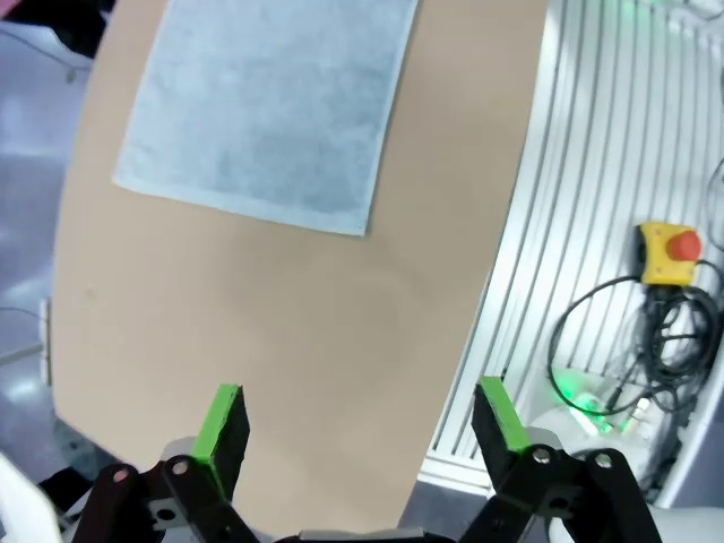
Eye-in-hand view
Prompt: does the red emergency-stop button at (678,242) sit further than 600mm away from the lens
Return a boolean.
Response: false

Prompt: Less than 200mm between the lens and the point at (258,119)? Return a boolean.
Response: false

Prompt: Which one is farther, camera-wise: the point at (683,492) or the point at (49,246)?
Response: the point at (49,246)

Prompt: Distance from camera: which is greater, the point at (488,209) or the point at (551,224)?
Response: the point at (551,224)

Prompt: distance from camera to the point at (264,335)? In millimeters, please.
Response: ~455mm

